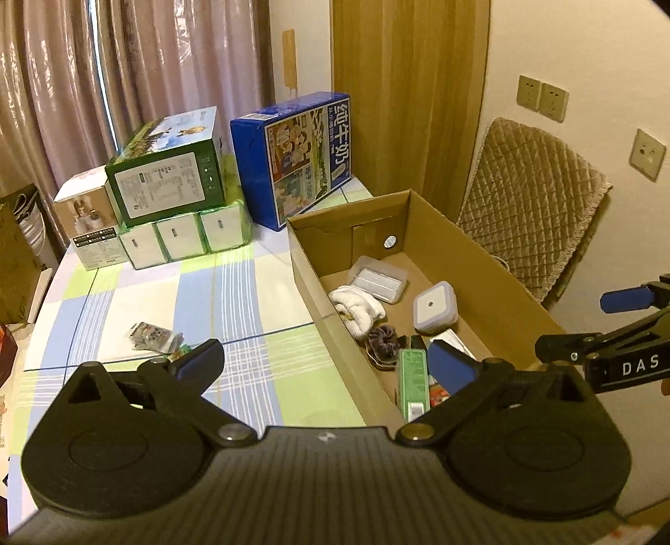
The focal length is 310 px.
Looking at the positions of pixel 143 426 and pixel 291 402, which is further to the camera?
pixel 291 402

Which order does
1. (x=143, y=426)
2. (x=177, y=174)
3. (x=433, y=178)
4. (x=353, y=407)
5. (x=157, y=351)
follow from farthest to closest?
(x=433, y=178), (x=177, y=174), (x=157, y=351), (x=353, y=407), (x=143, y=426)

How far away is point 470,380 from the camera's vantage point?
3.77 inches

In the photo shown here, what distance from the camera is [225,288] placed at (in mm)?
524

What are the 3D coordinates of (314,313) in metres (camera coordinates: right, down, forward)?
(-0.017, 0.065, 0.431)

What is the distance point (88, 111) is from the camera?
1.029m

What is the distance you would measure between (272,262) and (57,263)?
1.569m

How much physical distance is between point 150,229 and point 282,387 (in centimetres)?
37.5

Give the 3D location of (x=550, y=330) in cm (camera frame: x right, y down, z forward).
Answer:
(25.5, 7.4, 28.5)

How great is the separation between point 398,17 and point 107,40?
125.1cm

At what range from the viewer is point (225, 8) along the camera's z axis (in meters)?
1.012

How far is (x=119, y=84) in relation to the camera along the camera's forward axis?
102.3cm

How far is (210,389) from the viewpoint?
0.381 metres

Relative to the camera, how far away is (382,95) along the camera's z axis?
72.2 centimetres

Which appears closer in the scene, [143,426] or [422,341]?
[143,426]

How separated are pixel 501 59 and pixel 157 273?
1.067m

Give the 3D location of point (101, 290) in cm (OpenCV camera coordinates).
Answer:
(-45.6, 4.9, 51.4)

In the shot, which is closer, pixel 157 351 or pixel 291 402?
pixel 291 402

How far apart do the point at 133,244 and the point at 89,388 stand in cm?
54.6

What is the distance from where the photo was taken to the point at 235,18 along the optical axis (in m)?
1.056

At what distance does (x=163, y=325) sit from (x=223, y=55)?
4.321 feet

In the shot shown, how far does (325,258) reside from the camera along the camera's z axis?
508 mm

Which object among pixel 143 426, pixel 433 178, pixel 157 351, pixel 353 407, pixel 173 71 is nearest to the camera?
pixel 143 426
